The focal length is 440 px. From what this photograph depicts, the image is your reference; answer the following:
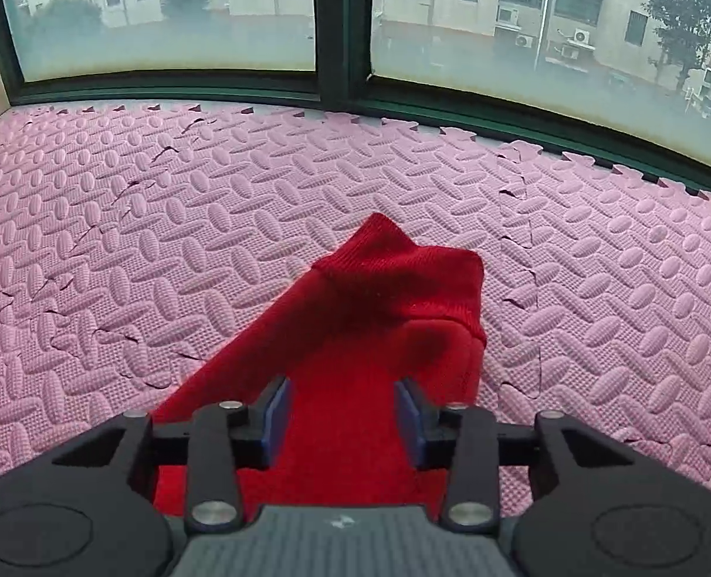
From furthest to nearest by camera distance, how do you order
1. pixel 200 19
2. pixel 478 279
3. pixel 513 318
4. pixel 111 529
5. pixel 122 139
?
pixel 200 19 > pixel 122 139 > pixel 513 318 > pixel 478 279 > pixel 111 529

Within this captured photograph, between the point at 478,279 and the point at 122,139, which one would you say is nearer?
the point at 478,279

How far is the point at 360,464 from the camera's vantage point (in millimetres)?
138

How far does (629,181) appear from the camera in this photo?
0.335m

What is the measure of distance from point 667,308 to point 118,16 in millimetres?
660

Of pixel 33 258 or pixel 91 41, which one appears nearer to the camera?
pixel 33 258

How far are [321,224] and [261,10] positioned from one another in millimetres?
296

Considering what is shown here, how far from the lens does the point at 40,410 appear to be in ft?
0.585

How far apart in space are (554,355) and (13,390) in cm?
29.7

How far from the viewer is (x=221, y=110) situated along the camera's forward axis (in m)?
0.402

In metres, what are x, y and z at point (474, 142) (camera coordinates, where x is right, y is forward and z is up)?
(0.106, 0.361, 0.128)

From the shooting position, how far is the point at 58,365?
19.8cm

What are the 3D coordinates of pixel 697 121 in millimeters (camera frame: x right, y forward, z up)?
(368, 334, 175)

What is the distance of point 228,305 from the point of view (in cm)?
23.1

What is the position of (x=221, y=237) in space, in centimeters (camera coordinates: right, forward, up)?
(-8.5, 26.8, 3.3)

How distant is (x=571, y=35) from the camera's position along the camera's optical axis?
330 millimetres

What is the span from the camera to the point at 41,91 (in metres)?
0.493

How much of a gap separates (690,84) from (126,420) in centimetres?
51.3

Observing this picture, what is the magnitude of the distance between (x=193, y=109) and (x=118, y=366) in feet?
1.013

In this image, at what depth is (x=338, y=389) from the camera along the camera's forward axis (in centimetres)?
17.7

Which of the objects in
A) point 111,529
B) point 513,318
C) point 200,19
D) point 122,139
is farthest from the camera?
point 200,19

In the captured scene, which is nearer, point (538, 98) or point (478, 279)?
point (478, 279)

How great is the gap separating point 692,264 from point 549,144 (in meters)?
0.178
